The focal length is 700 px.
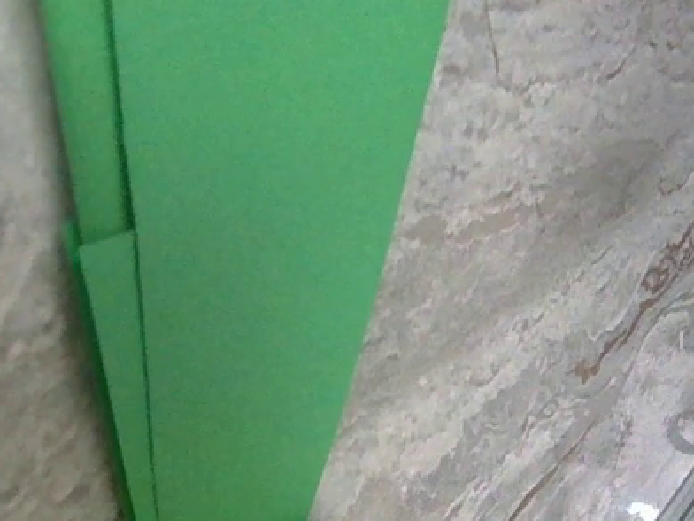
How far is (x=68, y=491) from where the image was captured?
0.064m

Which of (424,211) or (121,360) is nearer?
(121,360)

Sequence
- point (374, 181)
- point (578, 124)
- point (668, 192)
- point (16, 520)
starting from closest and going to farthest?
point (16, 520), point (374, 181), point (578, 124), point (668, 192)

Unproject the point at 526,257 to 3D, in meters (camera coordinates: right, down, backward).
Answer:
(0.028, 0.000, -0.112)

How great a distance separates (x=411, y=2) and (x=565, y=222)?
5.2cm

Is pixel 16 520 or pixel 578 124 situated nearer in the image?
pixel 16 520

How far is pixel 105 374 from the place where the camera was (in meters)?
0.063

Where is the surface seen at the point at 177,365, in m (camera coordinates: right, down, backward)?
(-0.017, 0.011, -0.069)

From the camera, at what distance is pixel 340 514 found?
0.310ft

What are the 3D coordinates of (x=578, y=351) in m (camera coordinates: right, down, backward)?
(0.044, 0.017, -0.134)

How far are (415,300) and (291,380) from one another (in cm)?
2.2

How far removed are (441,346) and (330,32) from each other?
0.157 feet

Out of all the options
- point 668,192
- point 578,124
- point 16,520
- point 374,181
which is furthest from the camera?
point 668,192

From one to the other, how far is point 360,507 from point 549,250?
0.052m

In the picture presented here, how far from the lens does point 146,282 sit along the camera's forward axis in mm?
65

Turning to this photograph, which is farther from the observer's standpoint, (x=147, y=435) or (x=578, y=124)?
(x=578, y=124)

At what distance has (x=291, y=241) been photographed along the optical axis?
0.077 metres

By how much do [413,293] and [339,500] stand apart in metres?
0.030

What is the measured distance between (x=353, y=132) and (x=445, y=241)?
0.078 ft

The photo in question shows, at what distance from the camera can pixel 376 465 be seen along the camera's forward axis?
0.097 metres

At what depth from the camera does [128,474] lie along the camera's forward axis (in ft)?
0.218

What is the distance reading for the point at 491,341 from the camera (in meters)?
0.111

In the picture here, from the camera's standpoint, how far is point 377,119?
82 millimetres
